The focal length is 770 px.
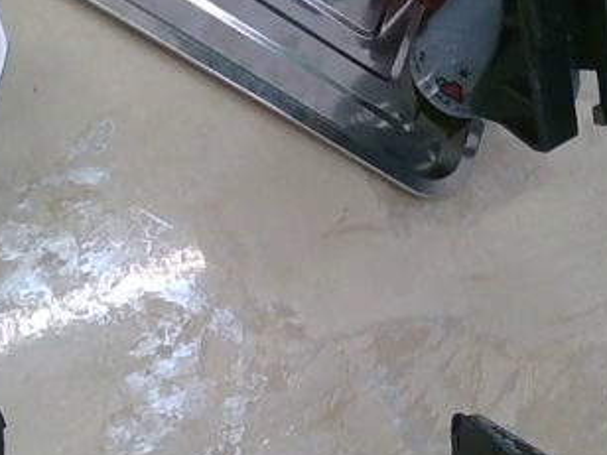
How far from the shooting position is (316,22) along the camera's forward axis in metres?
0.474

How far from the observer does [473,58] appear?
449 mm

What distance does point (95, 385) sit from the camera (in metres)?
0.358

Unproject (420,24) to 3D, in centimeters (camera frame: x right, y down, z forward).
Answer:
(7.3, -12.6, 49.9)

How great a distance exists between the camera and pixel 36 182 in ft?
1.222

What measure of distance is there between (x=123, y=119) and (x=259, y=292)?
115mm

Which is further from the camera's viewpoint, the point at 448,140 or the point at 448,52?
the point at 448,140

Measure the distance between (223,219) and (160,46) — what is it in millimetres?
101

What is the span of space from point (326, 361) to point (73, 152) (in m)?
0.171

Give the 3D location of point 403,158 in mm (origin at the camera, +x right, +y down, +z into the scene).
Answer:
(59, -41, 473)

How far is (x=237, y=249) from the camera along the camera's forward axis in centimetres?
41.1

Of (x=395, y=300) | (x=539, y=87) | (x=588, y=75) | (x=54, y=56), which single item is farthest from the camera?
(x=588, y=75)

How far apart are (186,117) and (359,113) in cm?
10.9

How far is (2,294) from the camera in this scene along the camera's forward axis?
351mm

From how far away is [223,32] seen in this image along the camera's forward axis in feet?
1.452

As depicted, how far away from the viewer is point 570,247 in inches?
20.48

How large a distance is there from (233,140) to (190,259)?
0.241 ft

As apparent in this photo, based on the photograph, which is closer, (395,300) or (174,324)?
(174,324)

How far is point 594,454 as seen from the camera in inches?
18.98

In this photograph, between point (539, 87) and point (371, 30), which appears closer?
point (539, 87)

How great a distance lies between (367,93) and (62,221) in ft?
0.666

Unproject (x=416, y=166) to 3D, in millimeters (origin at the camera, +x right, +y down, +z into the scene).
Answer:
(68, -36, 476)

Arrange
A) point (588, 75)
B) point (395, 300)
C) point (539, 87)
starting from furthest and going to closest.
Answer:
point (588, 75) > point (395, 300) > point (539, 87)
